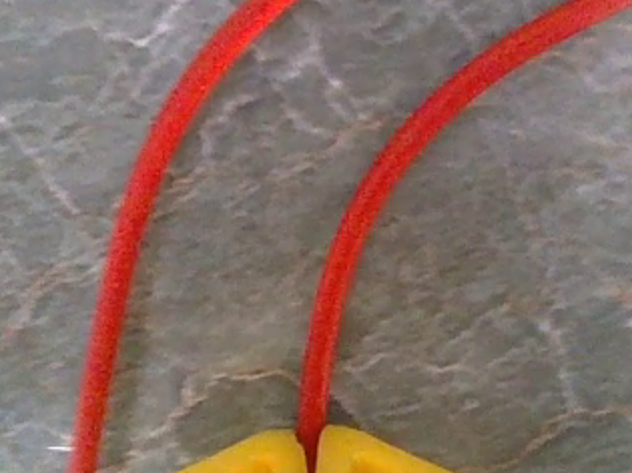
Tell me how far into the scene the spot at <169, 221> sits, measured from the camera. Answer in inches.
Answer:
3.5 in
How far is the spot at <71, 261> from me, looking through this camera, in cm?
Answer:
9.2 cm
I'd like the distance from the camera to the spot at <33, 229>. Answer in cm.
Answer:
9.1 cm
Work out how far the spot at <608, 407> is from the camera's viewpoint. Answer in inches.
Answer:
3.6 in
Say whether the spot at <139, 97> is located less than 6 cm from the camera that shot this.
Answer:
no
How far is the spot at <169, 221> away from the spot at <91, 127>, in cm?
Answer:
1.4 cm
